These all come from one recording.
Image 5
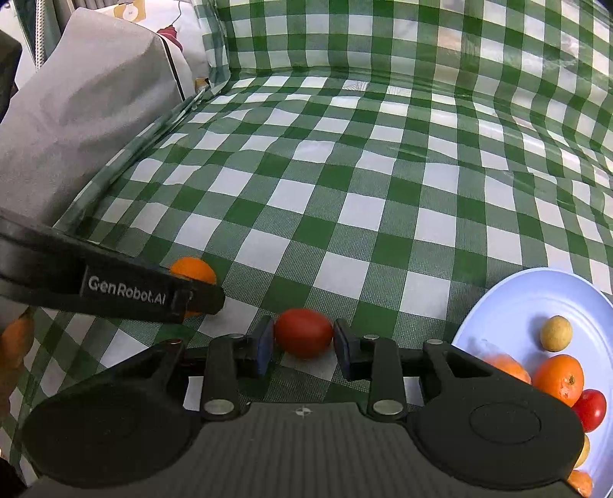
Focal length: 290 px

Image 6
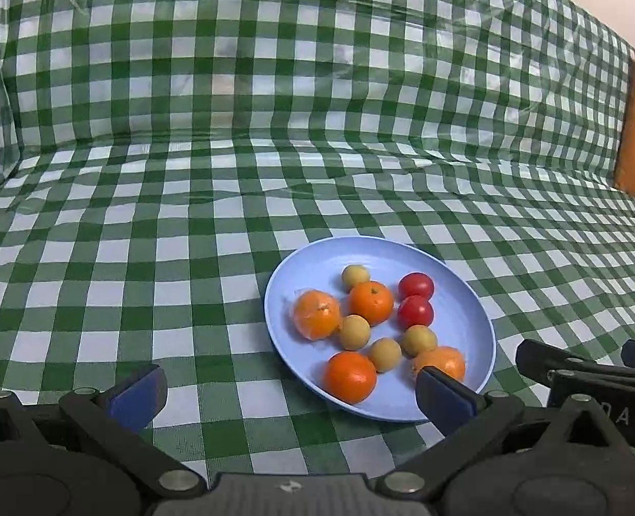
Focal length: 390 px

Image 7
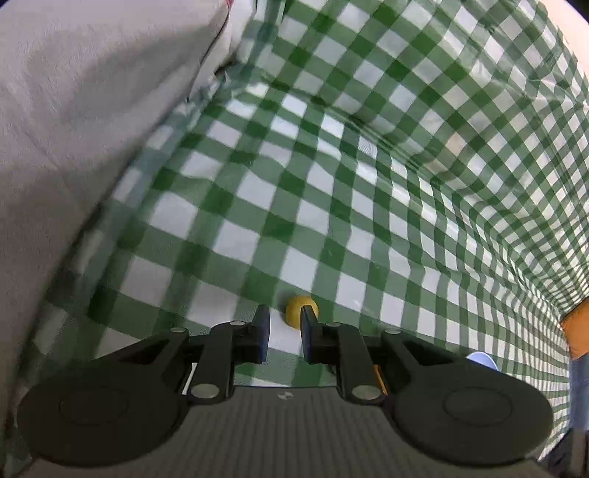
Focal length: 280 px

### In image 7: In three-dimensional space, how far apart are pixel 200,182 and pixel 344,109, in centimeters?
Approx. 24.8 cm

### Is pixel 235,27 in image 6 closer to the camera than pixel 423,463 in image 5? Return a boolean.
False

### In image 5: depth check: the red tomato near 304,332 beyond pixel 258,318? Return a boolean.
False

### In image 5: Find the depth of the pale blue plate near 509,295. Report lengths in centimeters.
Approx. 15.2 cm

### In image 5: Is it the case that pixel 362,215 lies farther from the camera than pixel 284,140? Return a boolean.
False

